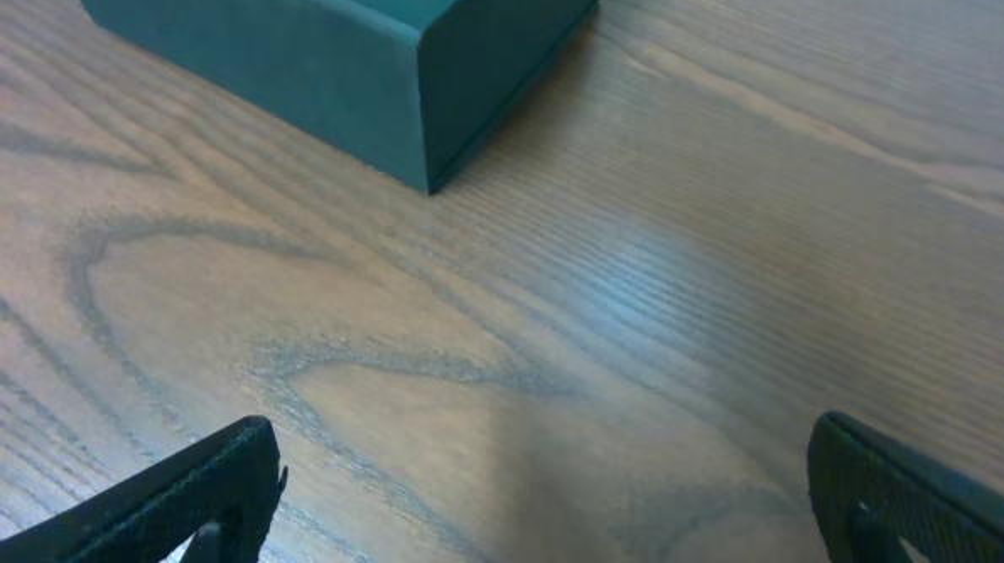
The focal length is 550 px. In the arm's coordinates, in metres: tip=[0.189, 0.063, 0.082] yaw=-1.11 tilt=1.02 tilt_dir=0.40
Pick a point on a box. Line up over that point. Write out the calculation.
Box: at (388, 49)
Going straight down, the gripper lands at: (509, 530)
Gap right in the picture: about -0.047 m
Gap up in the picture: about 0.134 m
Picture right, in the arm's axes = (cos(yaw), sin(yaw)) = (cos(-1.11), sin(-1.11)) = (0.445, -0.896)
Picture up, in the arm's axes = (-sin(yaw), cos(yaw)) = (0.896, 0.445)
Move = gap right * picture right + gap up * picture up = -0.047 * (0.445, -0.896) + 0.134 * (0.896, 0.445) = (0.099, 0.102) m
New position = tip + move = (0.189, 0.063) + (0.099, 0.102) = (0.288, 0.165) m
Distance to move = sqrt(0.099^2 + 0.102^2) = 0.142 m
Lined up to begin with (within 0.02 m)? 0.142 >= 0.02, so no
